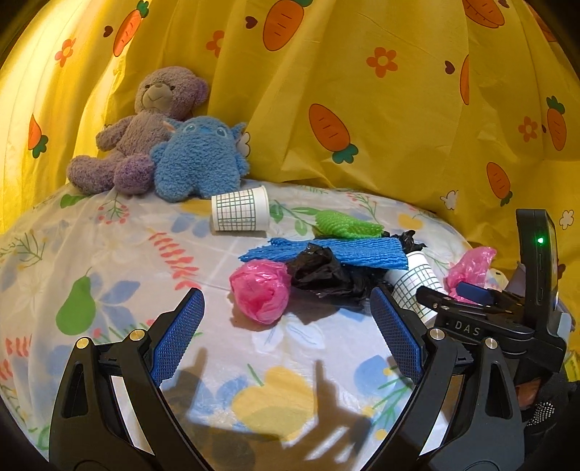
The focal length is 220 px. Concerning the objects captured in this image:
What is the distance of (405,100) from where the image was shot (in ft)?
1.208

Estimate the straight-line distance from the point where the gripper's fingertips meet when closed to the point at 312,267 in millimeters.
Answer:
51

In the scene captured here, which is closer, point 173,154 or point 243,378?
point 243,378

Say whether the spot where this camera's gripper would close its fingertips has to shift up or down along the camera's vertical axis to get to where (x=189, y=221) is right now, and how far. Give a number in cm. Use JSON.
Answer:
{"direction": "up", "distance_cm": 5.0}

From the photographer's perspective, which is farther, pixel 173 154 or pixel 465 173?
pixel 465 173

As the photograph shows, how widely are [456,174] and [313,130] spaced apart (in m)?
0.361

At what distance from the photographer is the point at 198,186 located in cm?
37.8

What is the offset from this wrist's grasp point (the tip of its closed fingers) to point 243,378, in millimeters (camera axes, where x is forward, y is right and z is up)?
(11, -34, -80)

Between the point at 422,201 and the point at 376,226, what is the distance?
32.9 centimetres

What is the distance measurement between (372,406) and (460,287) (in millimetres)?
177

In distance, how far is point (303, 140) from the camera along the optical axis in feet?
1.540

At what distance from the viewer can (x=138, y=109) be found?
393 millimetres

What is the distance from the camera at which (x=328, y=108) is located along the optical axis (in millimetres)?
446

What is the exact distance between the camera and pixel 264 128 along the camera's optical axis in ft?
1.310

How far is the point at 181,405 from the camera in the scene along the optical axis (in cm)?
10.8

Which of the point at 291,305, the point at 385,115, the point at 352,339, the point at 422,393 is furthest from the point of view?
the point at 385,115

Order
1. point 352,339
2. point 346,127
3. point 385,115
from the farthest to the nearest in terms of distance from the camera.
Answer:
point 346,127 → point 385,115 → point 352,339

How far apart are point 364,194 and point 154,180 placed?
1.503 feet

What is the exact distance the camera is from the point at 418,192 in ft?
1.527

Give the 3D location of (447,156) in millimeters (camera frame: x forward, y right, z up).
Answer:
(371, 352, 164)

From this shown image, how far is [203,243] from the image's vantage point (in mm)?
281

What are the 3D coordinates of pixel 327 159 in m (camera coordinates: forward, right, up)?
(0.522, 0.101, 0.176)

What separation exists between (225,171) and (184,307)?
1.076 feet

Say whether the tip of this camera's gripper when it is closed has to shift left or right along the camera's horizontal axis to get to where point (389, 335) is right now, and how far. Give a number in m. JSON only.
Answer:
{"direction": "right", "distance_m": 0.049}

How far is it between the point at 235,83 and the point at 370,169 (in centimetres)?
37.6

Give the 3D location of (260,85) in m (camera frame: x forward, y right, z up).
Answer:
(0.412, -0.060, 0.324)

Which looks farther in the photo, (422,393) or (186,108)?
(186,108)
